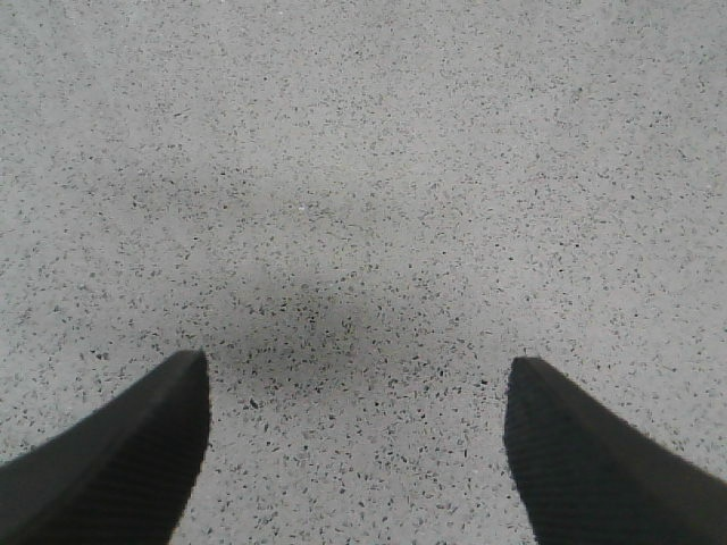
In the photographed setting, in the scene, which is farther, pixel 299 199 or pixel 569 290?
pixel 299 199

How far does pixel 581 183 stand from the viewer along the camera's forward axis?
351mm

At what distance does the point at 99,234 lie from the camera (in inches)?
12.96

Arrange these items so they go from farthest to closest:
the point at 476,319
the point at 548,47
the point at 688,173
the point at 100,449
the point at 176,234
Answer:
the point at 548,47
the point at 688,173
the point at 176,234
the point at 476,319
the point at 100,449

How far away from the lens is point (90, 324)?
0.999 ft

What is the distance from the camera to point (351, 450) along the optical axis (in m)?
0.277

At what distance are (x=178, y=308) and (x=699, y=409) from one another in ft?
0.915

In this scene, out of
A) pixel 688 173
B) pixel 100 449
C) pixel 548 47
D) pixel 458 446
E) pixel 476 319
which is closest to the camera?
pixel 100 449

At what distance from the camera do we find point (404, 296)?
12.39 inches

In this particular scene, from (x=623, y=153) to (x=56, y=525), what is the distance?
0.374 meters

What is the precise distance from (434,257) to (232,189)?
131 millimetres

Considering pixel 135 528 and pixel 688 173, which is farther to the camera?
pixel 688 173

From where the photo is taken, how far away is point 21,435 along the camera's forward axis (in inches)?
10.95

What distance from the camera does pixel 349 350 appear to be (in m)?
0.300

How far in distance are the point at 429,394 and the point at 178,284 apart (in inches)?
5.95

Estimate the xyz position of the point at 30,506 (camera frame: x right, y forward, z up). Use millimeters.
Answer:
(-37, 63, -28)

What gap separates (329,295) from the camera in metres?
0.314

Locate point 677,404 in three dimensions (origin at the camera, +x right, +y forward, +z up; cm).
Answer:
(16.4, 29.0, -7.5)

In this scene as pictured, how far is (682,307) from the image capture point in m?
0.315

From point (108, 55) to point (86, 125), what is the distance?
2.45 inches

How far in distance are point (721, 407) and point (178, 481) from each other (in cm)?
29.1

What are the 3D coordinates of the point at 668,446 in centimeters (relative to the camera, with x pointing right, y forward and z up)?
(15.3, 28.1, -9.3)

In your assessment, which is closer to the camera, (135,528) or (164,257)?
(135,528)
